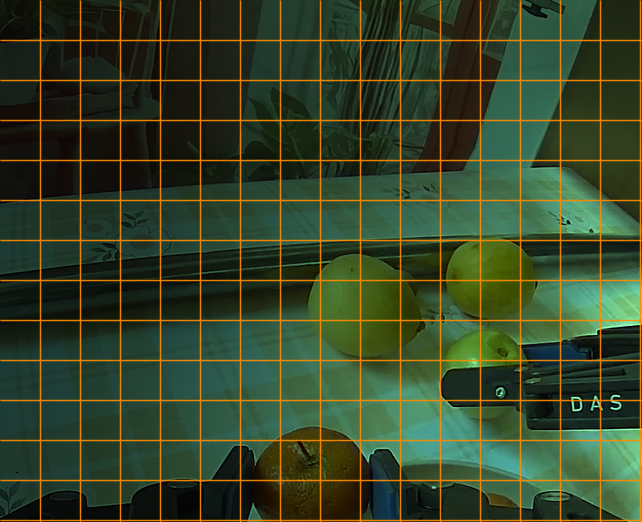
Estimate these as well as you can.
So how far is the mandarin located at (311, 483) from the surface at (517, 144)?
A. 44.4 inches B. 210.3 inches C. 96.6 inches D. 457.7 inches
A. 44.4 inches

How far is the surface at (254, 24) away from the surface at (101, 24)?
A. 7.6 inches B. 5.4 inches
A. 7.6 inches

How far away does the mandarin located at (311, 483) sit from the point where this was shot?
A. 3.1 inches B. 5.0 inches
B. 5.0 inches

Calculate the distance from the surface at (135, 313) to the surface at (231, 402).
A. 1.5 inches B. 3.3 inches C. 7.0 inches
B. 3.3 inches

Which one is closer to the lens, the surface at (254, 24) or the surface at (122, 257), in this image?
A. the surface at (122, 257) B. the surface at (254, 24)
A. the surface at (122, 257)

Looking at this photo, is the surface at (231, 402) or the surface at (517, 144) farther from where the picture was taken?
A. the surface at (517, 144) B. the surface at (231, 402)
A. the surface at (517, 144)

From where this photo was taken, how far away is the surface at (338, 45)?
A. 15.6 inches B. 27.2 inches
B. 27.2 inches

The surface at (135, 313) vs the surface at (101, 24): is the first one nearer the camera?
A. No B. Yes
B. Yes

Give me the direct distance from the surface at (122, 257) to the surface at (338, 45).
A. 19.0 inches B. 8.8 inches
A. 19.0 inches

